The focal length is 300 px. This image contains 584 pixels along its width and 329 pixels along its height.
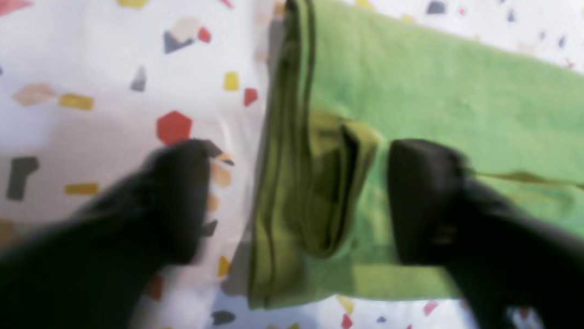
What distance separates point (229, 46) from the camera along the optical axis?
0.121 meters

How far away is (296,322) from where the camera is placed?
0.427 ft

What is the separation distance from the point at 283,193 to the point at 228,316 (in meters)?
0.056

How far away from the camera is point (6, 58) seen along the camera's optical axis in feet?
0.322

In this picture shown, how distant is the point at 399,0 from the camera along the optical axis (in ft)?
0.482

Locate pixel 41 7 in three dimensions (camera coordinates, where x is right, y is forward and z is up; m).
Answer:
(-0.082, 0.101, 0.051)

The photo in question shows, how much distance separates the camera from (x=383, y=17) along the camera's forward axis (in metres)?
0.136

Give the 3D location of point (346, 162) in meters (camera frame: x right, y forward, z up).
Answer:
(0.022, 0.120, 0.001)

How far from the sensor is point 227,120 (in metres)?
0.121

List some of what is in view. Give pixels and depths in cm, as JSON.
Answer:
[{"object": "shirt", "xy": [466, 86], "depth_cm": 13.9}]

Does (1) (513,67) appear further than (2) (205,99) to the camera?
Yes

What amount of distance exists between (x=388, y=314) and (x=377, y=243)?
4.4cm

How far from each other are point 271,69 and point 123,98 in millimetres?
57

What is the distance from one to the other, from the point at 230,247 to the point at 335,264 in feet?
0.156

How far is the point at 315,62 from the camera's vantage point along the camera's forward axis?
0.118 m

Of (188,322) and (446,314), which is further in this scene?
(446,314)

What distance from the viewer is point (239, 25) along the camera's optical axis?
0.122 m

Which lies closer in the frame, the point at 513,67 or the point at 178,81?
the point at 178,81
